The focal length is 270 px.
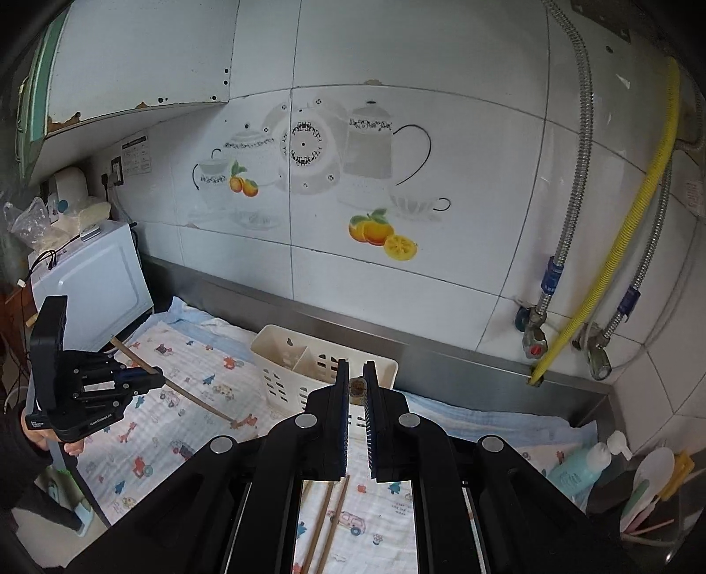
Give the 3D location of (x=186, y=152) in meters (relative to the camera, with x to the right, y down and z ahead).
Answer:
(-0.321, -0.288, 0.397)

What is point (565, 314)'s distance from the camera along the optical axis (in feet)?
1.028

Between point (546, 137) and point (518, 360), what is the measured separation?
33.9 cm

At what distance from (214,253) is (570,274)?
63.2 centimetres

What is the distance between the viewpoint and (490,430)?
397 millimetres

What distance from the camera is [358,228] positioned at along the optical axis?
1.225 ft

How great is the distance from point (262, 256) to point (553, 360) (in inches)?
21.23

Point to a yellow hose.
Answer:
[626,233]

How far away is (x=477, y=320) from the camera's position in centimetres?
37.9

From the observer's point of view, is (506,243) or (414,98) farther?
(506,243)

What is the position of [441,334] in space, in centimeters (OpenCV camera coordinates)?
(14.3, 5.4, 41.6)

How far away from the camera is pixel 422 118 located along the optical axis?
26.2 cm

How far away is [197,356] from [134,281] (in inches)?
10.93

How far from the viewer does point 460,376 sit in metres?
0.410

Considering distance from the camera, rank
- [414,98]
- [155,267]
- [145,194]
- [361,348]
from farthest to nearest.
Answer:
[155,267]
[145,194]
[361,348]
[414,98]

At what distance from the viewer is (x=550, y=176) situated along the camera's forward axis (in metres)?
0.237

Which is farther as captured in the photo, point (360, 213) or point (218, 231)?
point (218, 231)

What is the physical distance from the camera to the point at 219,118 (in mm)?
340
